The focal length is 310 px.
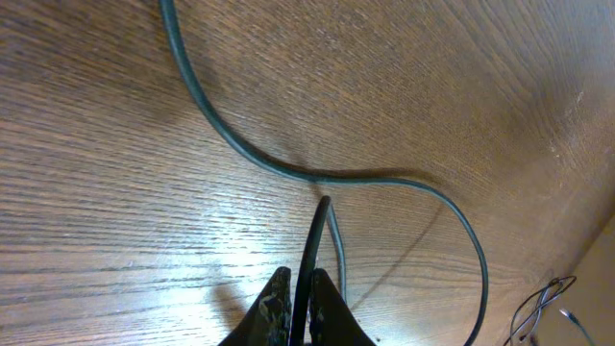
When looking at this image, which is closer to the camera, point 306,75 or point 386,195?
point 306,75

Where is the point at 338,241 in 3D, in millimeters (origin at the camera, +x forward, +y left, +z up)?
(178, -17, -39)

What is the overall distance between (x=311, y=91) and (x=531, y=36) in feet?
0.566

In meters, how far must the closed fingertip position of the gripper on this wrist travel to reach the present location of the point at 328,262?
0.089

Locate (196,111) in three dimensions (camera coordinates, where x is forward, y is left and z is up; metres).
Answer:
(0.105, 0.038, 0.021)

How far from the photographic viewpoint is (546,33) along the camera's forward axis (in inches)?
8.33

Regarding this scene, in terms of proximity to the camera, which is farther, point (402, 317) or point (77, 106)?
point (402, 317)

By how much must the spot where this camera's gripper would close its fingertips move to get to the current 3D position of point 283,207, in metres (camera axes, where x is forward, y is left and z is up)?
(0.049, 0.010, 0.018)

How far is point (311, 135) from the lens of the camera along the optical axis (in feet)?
0.446

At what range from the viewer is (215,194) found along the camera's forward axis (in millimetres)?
122

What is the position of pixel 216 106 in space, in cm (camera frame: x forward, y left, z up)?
(10.8, 3.2, 2.3)

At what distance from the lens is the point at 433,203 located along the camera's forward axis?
222mm

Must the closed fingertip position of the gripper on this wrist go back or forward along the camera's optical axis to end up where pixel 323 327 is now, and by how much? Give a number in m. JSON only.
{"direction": "back", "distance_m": 0.032}

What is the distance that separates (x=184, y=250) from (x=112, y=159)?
4.6 centimetres

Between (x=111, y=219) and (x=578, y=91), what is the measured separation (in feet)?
1.247

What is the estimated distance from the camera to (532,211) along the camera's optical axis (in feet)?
1.201

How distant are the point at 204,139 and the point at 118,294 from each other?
0.067m

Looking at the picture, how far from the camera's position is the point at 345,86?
0.443 ft

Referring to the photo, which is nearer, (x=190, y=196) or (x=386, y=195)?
(x=190, y=196)

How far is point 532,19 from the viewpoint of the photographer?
19.5 cm

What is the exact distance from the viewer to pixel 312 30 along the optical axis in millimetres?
115

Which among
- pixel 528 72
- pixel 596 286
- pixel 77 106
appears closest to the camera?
pixel 77 106

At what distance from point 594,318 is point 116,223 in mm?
986

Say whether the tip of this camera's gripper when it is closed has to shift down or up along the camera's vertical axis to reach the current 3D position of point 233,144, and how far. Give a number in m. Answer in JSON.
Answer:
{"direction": "up", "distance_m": 0.045}

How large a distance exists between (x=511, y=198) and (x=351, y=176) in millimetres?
234

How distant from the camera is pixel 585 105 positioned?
0.314 metres

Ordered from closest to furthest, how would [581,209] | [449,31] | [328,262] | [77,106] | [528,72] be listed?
[77,106]
[449,31]
[328,262]
[528,72]
[581,209]
